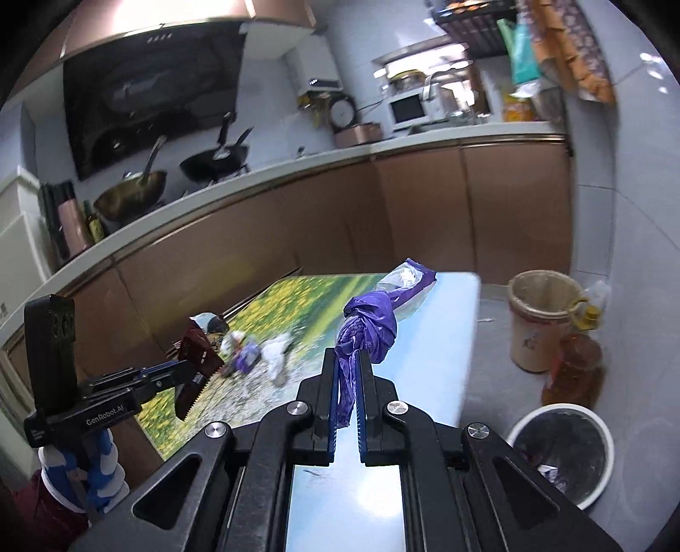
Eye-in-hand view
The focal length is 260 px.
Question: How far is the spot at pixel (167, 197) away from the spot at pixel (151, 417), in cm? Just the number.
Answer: 106.1

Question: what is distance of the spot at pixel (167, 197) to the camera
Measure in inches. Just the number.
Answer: 39.4

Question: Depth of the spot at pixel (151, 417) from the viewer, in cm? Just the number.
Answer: 36.7

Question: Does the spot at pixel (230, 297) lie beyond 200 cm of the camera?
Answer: no

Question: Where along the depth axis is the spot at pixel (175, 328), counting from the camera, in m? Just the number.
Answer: 0.654

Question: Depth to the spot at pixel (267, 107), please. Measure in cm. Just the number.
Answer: 127.4

